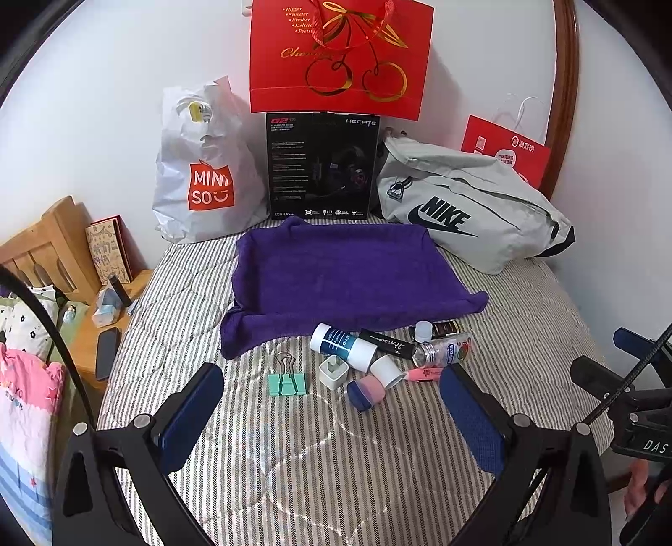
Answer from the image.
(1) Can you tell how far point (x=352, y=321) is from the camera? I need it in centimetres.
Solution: Somewhere near 32 centimetres.
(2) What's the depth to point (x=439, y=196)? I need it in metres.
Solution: Roughly 0.44 metres from the viewpoint.
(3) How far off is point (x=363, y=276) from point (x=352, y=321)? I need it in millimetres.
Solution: Around 110 millimetres, point to point.
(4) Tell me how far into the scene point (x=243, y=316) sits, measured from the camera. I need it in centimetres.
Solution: About 30 centimetres from the camera.
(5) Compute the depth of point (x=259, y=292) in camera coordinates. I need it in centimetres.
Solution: The camera is 38 centimetres from point (x=259, y=292).
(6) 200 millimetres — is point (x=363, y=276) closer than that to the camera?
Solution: No
